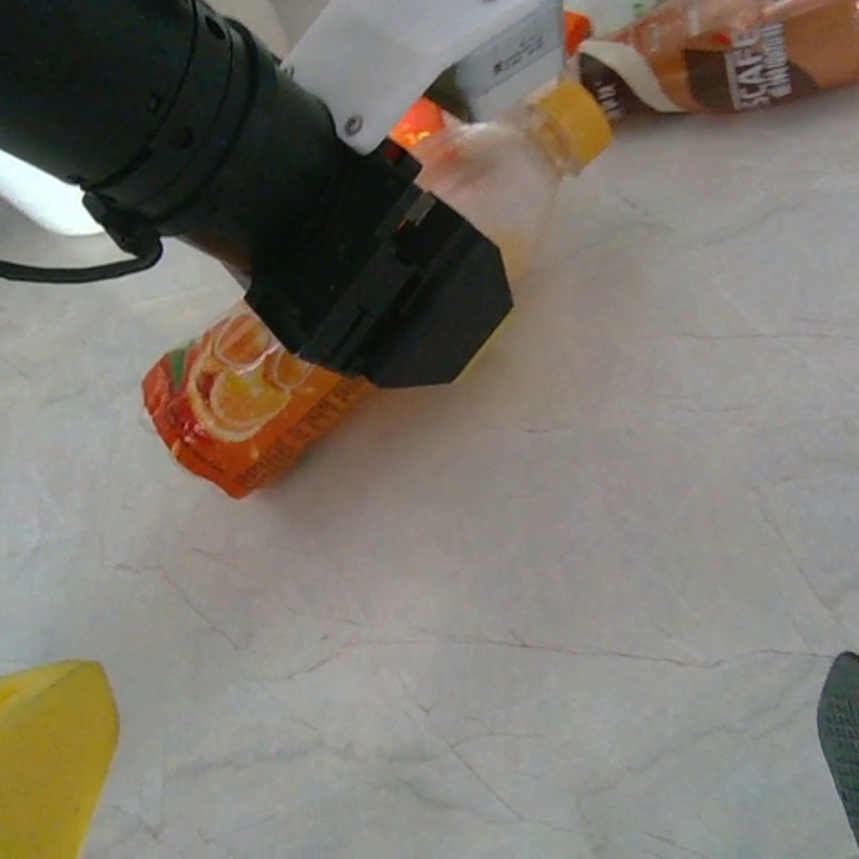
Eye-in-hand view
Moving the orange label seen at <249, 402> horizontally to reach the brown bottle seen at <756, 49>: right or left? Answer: right
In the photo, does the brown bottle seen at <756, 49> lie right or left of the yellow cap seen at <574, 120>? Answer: right
